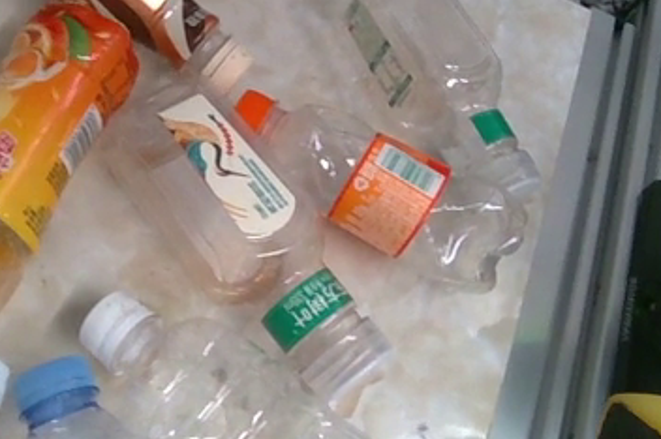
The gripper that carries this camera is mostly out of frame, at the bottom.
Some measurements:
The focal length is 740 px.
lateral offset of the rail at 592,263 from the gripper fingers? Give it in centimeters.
right 21.1
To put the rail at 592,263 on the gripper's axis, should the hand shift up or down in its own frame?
down
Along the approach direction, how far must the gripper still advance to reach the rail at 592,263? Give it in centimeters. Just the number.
28.7
